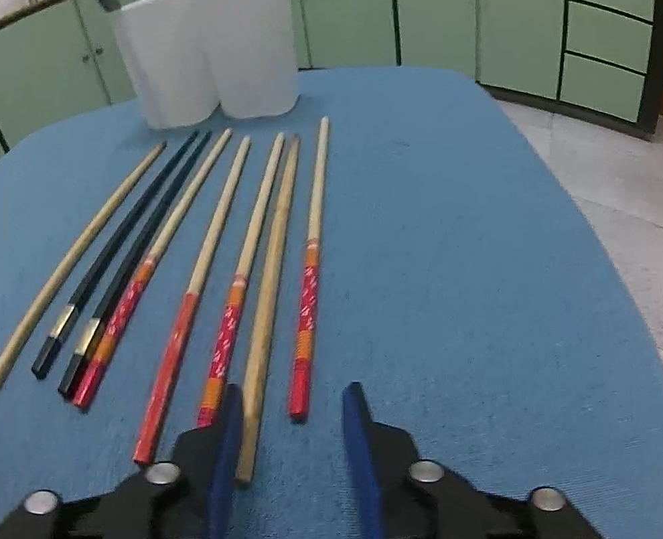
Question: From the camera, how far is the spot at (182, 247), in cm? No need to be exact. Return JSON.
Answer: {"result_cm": 21}

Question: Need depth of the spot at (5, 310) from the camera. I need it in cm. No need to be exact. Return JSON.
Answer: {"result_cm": 18}

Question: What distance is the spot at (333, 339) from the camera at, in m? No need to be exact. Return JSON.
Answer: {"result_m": 0.16}

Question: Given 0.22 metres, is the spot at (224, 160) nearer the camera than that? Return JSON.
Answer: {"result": false}

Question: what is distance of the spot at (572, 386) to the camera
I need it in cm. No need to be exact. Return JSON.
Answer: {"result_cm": 13}

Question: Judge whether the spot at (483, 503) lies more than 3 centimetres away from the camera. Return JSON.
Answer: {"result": true}

